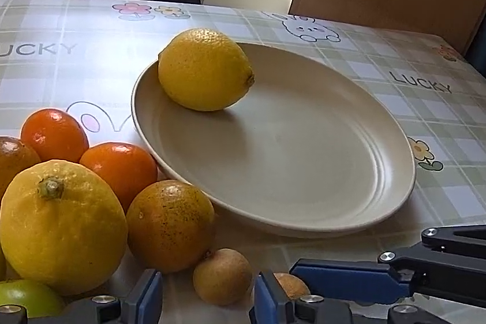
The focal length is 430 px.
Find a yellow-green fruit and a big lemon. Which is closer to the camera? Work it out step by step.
Yellow-green fruit: pixel (202, 70), depth ≈ 26.3 cm
Big lemon: pixel (62, 219), depth ≈ 14.7 cm
Compare the depths: 14.7 < 26.3
Answer: big lemon
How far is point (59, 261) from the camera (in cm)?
15.0
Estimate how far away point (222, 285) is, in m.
0.19
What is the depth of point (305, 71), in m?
0.34
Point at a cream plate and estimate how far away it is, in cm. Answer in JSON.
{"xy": [305, 156], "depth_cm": 28.6}
